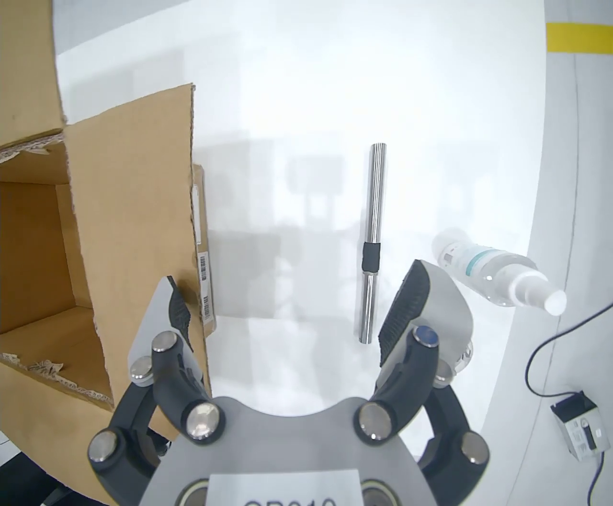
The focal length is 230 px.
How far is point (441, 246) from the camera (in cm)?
25.3
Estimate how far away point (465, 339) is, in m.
0.079
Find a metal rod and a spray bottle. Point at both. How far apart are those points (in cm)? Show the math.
Metal rod: pixel (371, 239), depth ≈ 26.0 cm
Spray bottle: pixel (489, 274), depth ≈ 16.5 cm
Difference across the image ≈ 6.6 cm
Depth difference = 26.0 − 16.5 = 9.5 cm
Straight-line distance = √(difference across the image² + depth difference²) = √(6.6² + 9.5²) = 11.6 cm
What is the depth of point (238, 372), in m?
0.358
